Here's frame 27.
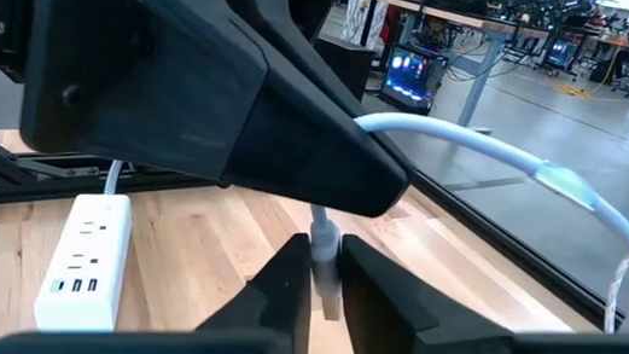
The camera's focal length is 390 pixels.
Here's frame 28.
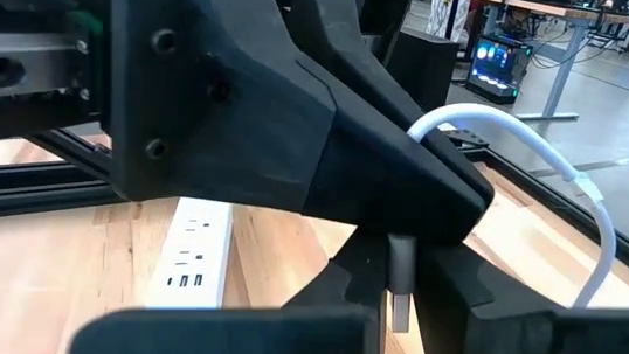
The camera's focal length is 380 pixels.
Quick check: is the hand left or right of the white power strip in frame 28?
Right.

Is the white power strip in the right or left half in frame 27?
Left.

